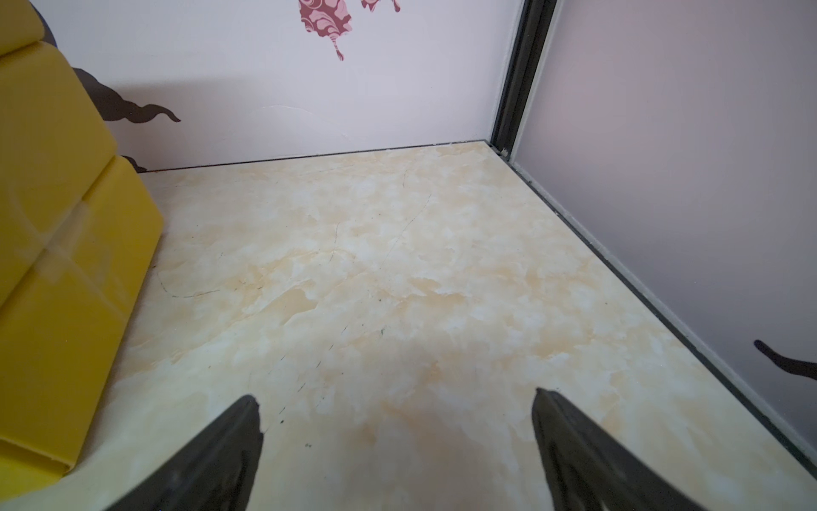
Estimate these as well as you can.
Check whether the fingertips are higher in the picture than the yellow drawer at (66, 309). no
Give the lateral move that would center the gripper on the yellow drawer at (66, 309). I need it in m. 0.193 m left
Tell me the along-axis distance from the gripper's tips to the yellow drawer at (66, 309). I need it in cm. 6.8 cm
